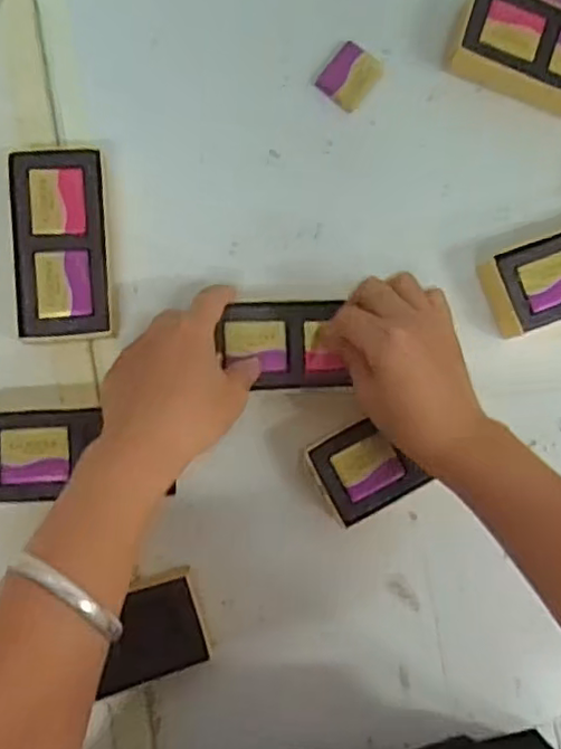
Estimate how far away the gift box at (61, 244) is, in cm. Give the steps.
Endpoints: (55, 148), (66, 339)
Actual size ≈ 11.8 cm
Size in pixels = √((66 − 55)² + (339 − 148)²) = 191 px
Focal length ≈ 700 px
Distance from the camera = focal length × actual size / size in pixels = 700 × 11.8 / 191 = 43.2 cm
